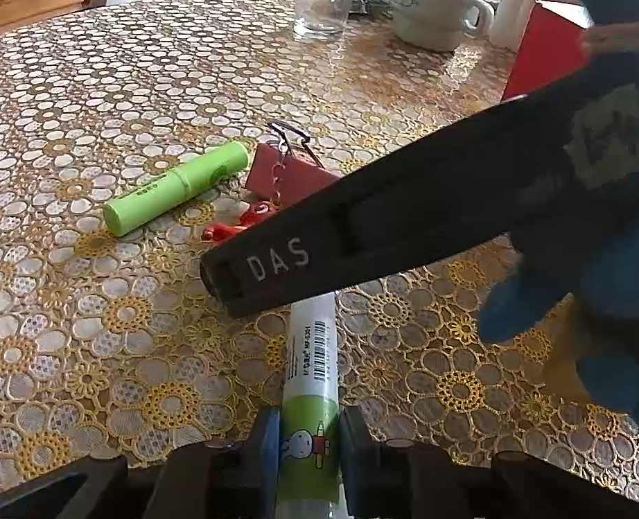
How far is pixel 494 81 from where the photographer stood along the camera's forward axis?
432mm

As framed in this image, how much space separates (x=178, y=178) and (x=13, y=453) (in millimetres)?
138

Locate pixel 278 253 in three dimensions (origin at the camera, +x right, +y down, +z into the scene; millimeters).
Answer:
(-10, -1, 121)

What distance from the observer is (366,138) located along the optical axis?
0.312 meters

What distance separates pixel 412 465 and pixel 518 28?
494 mm

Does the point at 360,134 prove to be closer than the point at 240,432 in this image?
No

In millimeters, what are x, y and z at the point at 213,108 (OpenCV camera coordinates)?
(-66, -96, 313)

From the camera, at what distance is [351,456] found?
0.343 feet

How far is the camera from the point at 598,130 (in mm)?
78

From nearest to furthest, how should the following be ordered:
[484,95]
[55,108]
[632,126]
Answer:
[632,126], [55,108], [484,95]

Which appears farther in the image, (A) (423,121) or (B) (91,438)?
(A) (423,121)

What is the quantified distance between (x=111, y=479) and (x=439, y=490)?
0.188 feet

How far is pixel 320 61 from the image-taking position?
1.288 feet

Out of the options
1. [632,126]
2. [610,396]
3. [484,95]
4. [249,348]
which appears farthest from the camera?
[484,95]

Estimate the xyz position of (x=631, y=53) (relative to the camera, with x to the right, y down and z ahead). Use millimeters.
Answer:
(49, -33, 66)

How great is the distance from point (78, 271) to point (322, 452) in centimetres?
13.4

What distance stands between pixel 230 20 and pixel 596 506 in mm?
472

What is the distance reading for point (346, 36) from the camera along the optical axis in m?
0.449

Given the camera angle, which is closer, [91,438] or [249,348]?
[91,438]

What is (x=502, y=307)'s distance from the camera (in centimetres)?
13.7

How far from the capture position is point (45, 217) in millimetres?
221

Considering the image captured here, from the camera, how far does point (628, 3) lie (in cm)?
6.4

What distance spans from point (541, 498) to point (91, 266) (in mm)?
190
